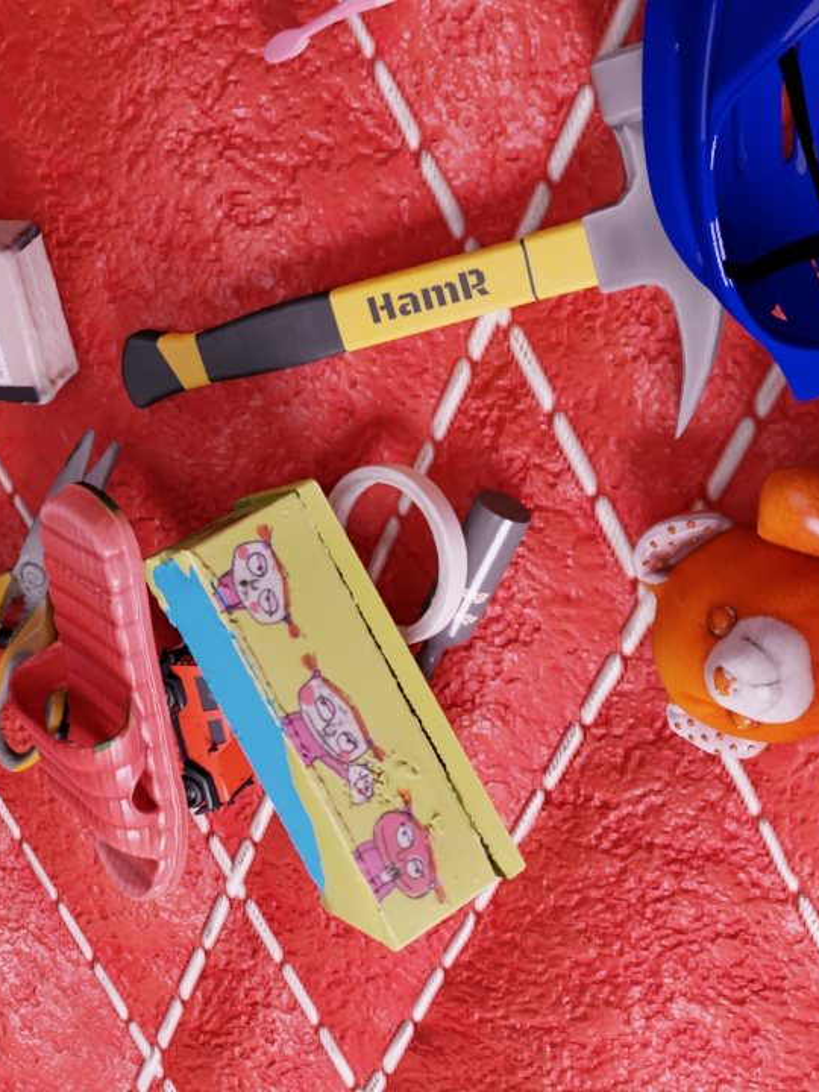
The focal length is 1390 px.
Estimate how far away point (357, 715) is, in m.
0.660
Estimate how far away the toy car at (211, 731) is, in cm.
77.6
